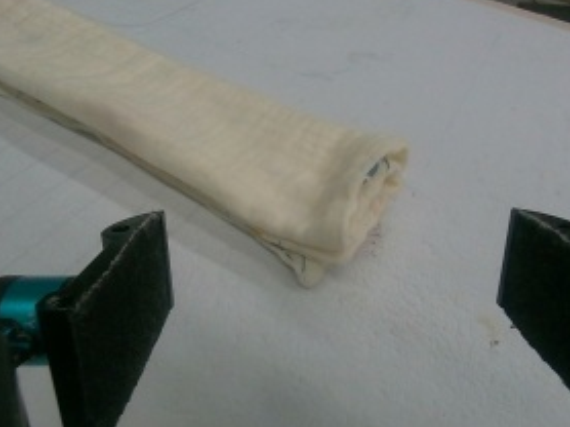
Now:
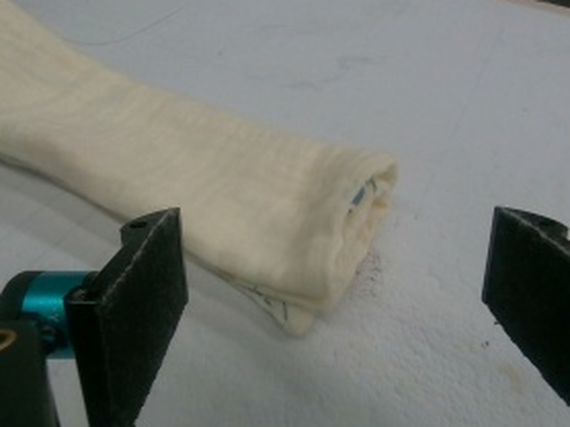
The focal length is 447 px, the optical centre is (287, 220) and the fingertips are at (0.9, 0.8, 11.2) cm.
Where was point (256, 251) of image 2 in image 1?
[283, 211]
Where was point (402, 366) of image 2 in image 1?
[396, 313]
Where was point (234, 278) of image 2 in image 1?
[261, 234]
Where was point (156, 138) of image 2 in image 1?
[198, 111]
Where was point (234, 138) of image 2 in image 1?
[266, 117]
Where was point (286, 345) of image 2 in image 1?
[298, 295]
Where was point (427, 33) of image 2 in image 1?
[430, 36]
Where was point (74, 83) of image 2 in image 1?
[127, 61]
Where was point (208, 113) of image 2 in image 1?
[242, 94]
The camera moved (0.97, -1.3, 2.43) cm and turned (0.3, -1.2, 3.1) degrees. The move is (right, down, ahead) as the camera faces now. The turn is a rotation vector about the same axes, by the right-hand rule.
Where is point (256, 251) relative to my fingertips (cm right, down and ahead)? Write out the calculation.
Match in image 1: (283, 211)
Lens distortion: small
With the camera's turn undone = (283, 211) rotated by (-0.3, 1.2, -3.1) degrees = (292, 213)
Parallax in y = 213 - 251 = -38 px
Pixels from centre = 213 - 220 = -7 px
Depth = (focal length * move down - pixels from centre * move ahead) / parallax = (447 * (-1.3) - (-7) * 2.43) / (-38) = (-581.1 - (-17.01)) / (-38) = -564.09 / (-38) = 14.8 cm
Right of the camera = (x - centre x) * depth / focal length = (256 - 287) * 14.8 / 447 = -1.0 cm
Down from the camera = (y - centre y) * depth / focal length = (251 - 220) * 14.8 / 447 = 1.0 cm
Offset = (right, down, depth) - fingertips = (-1.0, 1.0, 14.8) - (0.9, 0.8, 11.2) = (-1.9, 0.2, 3.6) cm
If I closed now, would that point be between the fingertips? no
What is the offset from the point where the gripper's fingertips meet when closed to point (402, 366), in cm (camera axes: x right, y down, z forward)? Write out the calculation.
Match in image 1: (396, 313)
Lens distortion: small
With the camera's turn undone = (396, 313) rotated by (-0.3, 1.2, -3.1) degrees = (411, 310)
Parallax in y = 310 - 366 = -56 px
Pixels from centre = 310 - 220 = 90 px
Depth = (focal length * move down - pixels from centre * move ahead) / parallax = (447 * (-1.3) - 90 * 2.43) / (-56) = (-581.1 - 218.7) / (-56) = -799.8 / (-56) = 14.3 cm
Right of the camera = (x - centre x) * depth / focal length = (402 - 287) * 14.3 / 447 = 3.7 cm
Down from the camera = (y - centre y) * depth / focal length = (366 - 220) * 14.3 / 447 = 4.7 cm
Offset = (right, down, depth) - fingertips = (3.7, 4.7, 14.3) - (0.9, 0.8, 11.2) = (2.8, 3.9, 3.1) cm
If I closed now, would that point be between the fingertips? no
